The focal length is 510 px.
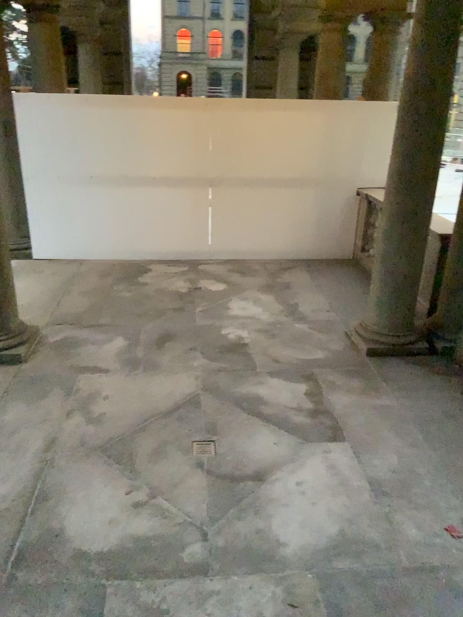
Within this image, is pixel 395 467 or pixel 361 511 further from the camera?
pixel 395 467

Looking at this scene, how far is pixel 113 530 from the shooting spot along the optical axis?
271 cm

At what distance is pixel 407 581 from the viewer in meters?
2.47

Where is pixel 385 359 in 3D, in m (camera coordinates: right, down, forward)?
(1.38, 0.51, 4.56)

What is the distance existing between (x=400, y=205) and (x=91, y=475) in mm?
3145

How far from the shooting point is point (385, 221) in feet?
14.4

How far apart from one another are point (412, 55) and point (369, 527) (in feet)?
11.0

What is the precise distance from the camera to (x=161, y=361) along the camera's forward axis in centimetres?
448

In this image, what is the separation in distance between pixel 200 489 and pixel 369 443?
3.94 feet

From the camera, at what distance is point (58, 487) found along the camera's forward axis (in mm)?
2998

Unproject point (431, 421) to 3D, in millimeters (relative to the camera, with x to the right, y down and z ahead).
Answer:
(1448, 865, 3684)

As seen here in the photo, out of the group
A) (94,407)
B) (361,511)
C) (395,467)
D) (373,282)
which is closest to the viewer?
(361,511)

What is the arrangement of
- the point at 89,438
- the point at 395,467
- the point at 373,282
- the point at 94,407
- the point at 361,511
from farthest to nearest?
the point at 373,282 > the point at 94,407 > the point at 89,438 > the point at 395,467 > the point at 361,511

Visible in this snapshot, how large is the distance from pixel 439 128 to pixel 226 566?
3426 millimetres

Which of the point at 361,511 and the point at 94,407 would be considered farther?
the point at 94,407

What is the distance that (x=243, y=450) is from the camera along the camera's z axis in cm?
337

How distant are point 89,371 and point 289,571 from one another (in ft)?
7.91

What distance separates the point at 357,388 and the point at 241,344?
1.19 metres

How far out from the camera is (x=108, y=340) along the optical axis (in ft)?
15.8

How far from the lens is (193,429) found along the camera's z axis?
357 cm

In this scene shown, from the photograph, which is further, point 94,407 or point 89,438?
point 94,407

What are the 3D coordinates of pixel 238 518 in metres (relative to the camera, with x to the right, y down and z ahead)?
(0.05, 1.19, 2.82)

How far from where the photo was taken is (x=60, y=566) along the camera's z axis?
250cm
